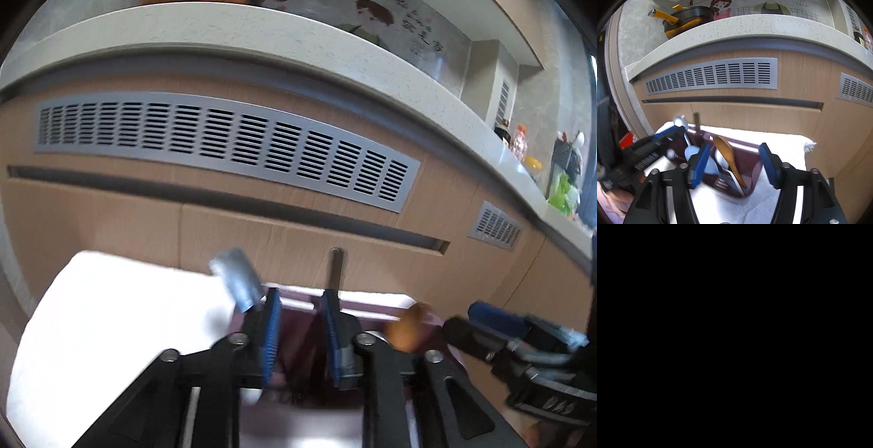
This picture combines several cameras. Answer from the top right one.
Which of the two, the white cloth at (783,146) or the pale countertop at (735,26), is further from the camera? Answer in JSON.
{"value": "white cloth"}
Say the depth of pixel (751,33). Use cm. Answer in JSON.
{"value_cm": 16.8}
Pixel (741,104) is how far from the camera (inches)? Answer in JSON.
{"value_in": 12.1}
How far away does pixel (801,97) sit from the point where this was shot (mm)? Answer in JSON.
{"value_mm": 236}
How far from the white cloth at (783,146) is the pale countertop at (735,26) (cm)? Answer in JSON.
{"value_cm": 33.2}
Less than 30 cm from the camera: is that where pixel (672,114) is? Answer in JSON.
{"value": false}
